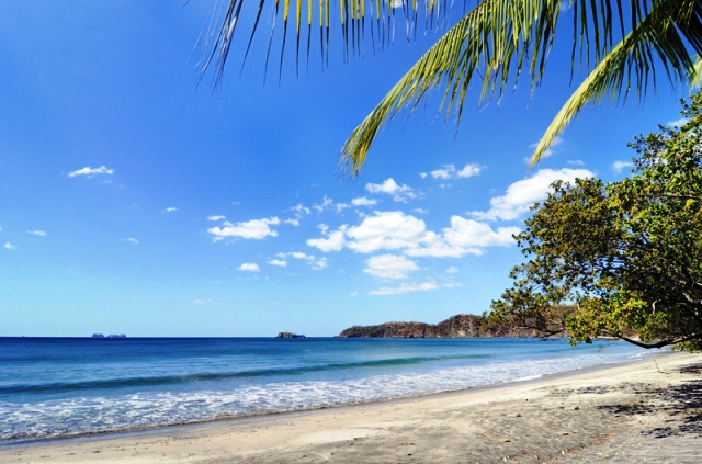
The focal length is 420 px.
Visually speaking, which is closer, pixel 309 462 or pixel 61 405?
pixel 309 462

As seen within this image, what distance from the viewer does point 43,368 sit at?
35031mm

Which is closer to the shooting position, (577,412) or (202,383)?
(577,412)

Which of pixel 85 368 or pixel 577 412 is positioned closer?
pixel 577 412

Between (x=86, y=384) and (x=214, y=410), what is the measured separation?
13941 mm

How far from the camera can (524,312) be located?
913 centimetres

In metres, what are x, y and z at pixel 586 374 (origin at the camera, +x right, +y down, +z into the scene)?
(11.69, 7.08, 20.89)

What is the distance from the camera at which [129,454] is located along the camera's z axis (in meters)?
8.30

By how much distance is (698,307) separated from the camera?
752 cm

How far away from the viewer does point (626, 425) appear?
7.91 m

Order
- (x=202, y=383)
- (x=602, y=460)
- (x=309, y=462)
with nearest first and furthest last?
(x=602, y=460), (x=309, y=462), (x=202, y=383)

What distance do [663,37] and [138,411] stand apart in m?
15.9

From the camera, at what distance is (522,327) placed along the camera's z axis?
902cm

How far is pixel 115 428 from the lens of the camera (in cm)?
1130

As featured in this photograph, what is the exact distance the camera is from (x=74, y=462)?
7.86 meters

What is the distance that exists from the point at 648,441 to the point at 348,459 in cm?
471

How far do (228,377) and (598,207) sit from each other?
23070 mm

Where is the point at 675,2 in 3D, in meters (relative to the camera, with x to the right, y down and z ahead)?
(1.35, -0.96, 1.75)

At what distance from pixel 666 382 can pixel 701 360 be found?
38.5ft

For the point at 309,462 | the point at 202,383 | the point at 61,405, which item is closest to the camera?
the point at 309,462

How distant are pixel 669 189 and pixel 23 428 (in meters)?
15.6

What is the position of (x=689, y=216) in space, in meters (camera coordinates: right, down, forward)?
(5.15, -0.23, 6.39)

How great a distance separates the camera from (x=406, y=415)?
11.2 meters
